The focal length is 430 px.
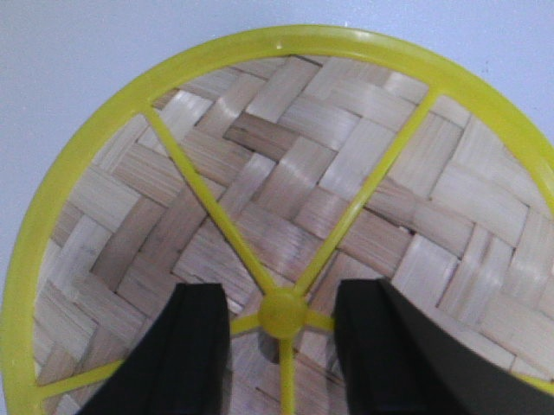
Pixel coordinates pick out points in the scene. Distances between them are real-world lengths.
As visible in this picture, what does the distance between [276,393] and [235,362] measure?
0.015m

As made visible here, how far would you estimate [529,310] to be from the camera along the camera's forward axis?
0.428ft

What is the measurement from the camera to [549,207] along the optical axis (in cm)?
14.4

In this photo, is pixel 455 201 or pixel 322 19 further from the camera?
pixel 322 19

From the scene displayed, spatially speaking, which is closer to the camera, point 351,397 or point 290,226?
point 351,397

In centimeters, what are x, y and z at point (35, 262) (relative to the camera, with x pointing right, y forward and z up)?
(-8.4, 15.1, -2.3)

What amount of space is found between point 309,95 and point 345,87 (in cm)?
1.4

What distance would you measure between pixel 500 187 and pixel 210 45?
114 millimetres

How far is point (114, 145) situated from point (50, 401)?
8.7cm

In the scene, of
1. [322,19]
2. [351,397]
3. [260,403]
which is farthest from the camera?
[322,19]

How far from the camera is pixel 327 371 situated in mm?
123

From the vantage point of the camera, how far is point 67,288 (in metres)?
0.143

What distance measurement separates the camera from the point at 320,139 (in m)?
0.144

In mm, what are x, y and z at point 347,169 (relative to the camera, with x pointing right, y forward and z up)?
(24, 140, 9)

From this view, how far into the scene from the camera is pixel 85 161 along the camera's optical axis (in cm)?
15.6

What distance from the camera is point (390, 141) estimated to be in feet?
0.473

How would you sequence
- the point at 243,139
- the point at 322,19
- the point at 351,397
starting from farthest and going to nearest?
1. the point at 322,19
2. the point at 243,139
3. the point at 351,397

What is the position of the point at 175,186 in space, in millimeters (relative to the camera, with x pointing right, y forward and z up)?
(-33, 143, 4)

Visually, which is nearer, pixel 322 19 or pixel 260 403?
pixel 260 403

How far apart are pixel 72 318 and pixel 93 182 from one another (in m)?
0.046

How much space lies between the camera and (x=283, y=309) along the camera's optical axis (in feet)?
0.408

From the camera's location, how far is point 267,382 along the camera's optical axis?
0.406ft

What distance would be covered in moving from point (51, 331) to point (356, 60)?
143 mm
